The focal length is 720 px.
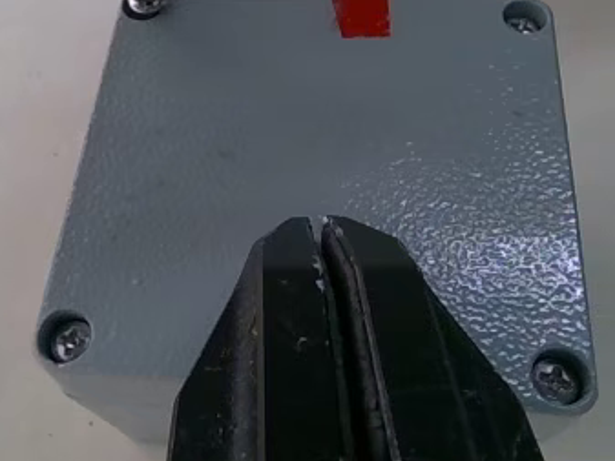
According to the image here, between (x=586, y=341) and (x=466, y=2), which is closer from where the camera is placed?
(x=586, y=341)

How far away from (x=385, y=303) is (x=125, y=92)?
6.6cm

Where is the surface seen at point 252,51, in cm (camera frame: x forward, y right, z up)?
(12.1, -0.9, 3.1)

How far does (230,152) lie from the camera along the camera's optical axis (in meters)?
0.113

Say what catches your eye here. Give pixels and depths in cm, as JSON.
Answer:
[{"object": "lid", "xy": [342, 141], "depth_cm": 11.2}]

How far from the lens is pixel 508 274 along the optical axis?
4.17 inches

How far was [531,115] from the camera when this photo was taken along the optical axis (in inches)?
4.61

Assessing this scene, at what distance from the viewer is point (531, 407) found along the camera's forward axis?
0.096 m

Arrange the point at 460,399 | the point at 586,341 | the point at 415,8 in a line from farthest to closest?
1. the point at 415,8
2. the point at 586,341
3. the point at 460,399

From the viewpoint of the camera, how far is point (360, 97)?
11.6cm

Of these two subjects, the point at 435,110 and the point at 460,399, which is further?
the point at 435,110

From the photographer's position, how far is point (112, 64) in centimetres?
11.9

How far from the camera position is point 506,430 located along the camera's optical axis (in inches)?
2.53

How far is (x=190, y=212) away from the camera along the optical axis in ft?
0.355

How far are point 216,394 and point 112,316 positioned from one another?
39mm

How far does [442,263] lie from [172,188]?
0.042 m

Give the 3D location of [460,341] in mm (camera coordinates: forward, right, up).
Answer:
(71, 15, -11)
